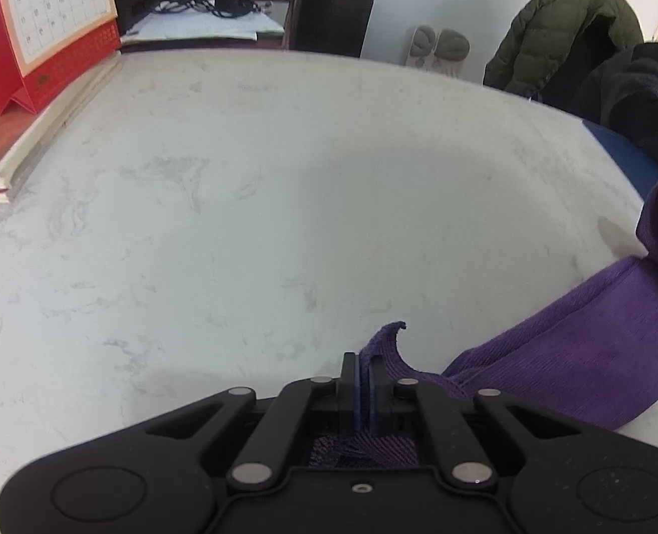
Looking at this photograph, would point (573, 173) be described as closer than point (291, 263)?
No

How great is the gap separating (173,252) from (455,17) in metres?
1.95

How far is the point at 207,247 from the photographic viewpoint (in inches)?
9.00

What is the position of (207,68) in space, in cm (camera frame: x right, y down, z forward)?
(-15.0, -23.6, 38.5)

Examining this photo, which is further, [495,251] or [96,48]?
[96,48]

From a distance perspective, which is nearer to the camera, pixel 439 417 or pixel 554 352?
pixel 439 417

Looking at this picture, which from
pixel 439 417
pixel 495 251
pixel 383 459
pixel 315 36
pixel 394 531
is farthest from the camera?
pixel 315 36

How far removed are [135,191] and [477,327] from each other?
0.26 m

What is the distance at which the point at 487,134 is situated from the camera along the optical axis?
38.1 centimetres

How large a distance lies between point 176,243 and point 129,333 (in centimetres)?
6.7

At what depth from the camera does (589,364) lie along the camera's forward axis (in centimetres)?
18.9

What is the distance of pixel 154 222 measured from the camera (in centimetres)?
23.5

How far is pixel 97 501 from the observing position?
45mm

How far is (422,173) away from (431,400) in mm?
253

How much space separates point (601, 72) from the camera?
698 millimetres

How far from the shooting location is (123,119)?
1.001 feet

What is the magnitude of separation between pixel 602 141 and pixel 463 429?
2.052 ft

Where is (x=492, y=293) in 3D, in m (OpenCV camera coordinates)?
(0.112, 0.018, 0.238)

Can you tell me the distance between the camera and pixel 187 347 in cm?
18.7

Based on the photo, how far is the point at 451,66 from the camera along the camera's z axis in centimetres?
173.0

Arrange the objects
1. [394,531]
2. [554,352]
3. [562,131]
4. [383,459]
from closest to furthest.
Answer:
1. [394,531]
2. [383,459]
3. [554,352]
4. [562,131]

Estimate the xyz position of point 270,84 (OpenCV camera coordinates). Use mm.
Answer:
(-67, -198, 371)

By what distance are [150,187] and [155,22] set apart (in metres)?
0.51
